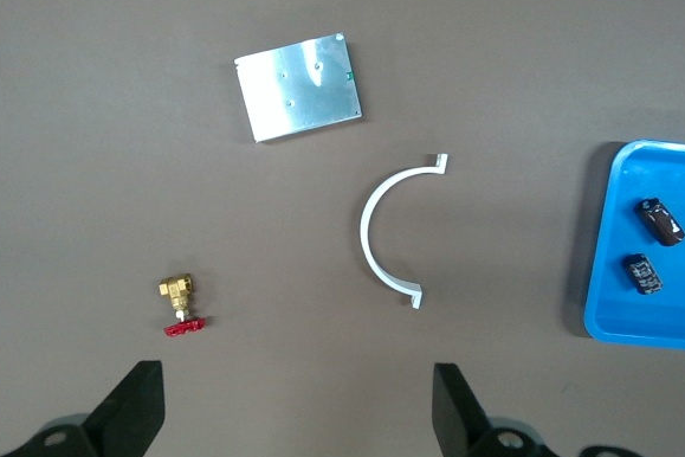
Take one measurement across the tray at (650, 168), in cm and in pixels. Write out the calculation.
Real span ≈ 26.6 cm
Edges: (643, 140), (643, 345)
Span in pixels = 345 − 140 = 205 px
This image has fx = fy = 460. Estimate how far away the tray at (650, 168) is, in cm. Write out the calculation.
Distance from the camera = focal length × real span ÷ span in pixels = 460 × 26.6 ÷ 205 = 59.7 cm
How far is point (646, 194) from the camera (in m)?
0.596
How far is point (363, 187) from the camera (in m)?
0.592
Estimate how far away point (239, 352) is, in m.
0.621
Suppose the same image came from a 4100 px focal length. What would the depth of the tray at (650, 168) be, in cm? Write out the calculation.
Distance from the camera = focal length × real span ÷ span in pixels = 4100 × 26.6 ÷ 205 = 532.0 cm
